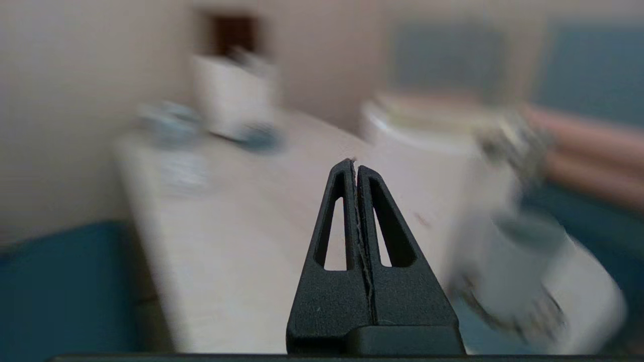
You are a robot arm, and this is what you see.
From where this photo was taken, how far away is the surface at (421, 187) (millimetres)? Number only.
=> 425
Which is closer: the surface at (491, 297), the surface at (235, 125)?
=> surface at (491, 297)
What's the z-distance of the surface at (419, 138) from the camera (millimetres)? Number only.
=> 414
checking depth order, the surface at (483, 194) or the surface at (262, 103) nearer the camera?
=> surface at (483, 194)
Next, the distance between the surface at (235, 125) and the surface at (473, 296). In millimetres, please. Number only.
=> 808
